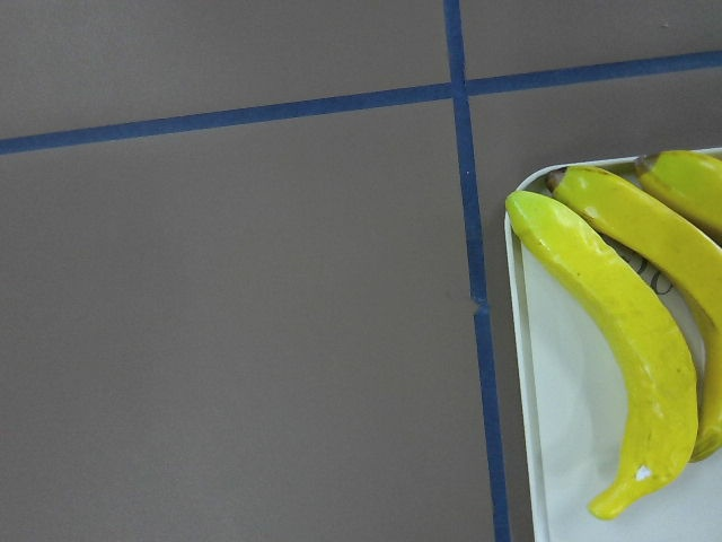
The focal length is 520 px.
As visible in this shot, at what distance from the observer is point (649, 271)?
0.324 m

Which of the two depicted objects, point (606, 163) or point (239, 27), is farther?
point (239, 27)

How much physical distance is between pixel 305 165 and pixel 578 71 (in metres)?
0.179

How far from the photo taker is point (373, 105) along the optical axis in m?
0.332

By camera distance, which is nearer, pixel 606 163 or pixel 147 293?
pixel 606 163

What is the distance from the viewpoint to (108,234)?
13.67 inches

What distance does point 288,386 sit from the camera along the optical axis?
0.342 meters

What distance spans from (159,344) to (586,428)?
279mm

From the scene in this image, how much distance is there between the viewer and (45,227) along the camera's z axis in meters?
0.350

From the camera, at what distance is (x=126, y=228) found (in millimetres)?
346

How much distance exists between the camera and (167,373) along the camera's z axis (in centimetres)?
34.7

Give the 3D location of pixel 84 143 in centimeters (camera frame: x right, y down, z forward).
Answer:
(-18.3, -8.6, 34.6)

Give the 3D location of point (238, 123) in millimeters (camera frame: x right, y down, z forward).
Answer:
(-79, -97, 338)

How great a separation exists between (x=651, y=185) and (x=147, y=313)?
320mm

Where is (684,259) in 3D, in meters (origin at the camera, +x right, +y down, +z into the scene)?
(0.181, -0.008, 0.293)

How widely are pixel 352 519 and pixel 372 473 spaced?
34 millimetres

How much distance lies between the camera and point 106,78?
0.343 m

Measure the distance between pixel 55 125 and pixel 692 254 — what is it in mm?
401

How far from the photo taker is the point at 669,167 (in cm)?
29.2

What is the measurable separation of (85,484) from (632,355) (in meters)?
0.360
